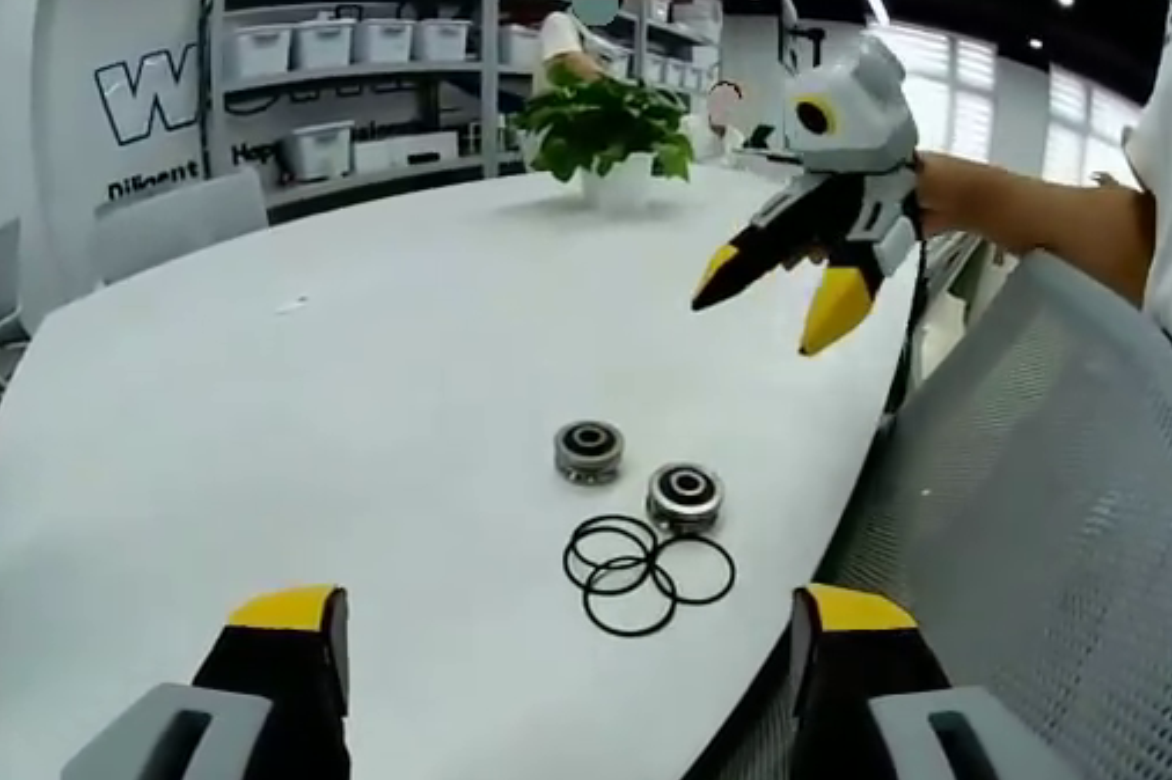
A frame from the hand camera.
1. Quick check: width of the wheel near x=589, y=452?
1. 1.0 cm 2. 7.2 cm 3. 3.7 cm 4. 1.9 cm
3. 3.7 cm
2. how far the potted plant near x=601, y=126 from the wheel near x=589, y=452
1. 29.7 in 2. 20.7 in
1. 29.7 in
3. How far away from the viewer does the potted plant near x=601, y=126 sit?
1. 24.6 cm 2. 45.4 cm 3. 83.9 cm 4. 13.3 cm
3. 83.9 cm
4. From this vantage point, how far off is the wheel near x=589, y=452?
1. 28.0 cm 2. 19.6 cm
1. 28.0 cm
